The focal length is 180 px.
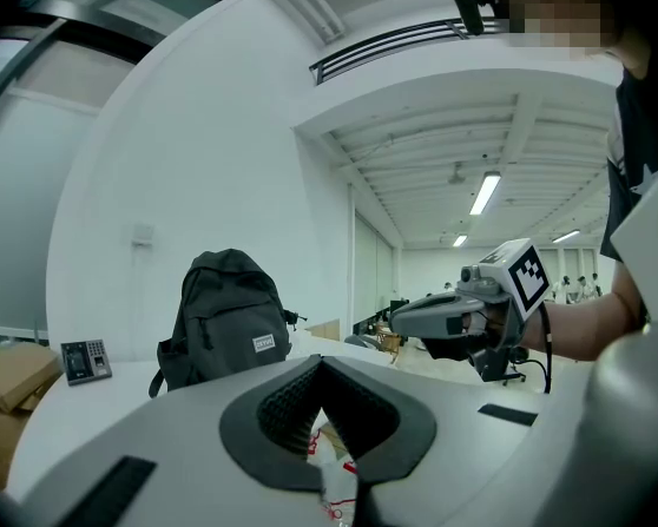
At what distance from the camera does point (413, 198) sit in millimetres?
2969

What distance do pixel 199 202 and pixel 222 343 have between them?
773 millimetres

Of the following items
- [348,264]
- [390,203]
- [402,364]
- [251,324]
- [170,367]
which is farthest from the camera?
[390,203]

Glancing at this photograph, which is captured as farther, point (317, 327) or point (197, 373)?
point (317, 327)

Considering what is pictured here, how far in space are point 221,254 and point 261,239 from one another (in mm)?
702

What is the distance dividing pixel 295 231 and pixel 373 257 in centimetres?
254.8

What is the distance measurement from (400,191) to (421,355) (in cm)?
316.2

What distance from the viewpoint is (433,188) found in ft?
8.40

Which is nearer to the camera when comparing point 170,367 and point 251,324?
point 170,367

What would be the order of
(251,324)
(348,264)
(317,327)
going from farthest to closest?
(348,264), (317,327), (251,324)

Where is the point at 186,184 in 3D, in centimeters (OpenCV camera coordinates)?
(-67.0, -38.9, 67.2)

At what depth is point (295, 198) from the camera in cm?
138.0

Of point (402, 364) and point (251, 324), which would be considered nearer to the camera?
point (251, 324)

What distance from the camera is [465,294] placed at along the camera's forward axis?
0.666 ft

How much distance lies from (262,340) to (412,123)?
86.03 inches

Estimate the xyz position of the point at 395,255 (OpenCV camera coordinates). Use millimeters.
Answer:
(1944, -252, 5053)

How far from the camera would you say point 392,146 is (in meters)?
1.84

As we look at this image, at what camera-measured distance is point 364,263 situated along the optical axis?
3.19 m

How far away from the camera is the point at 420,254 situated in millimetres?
4900

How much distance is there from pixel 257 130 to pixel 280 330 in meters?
1.33

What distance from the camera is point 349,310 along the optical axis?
2127 millimetres

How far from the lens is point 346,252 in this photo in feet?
7.09

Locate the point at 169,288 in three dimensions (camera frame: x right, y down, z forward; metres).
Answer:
(-0.689, 0.099, 0.600)
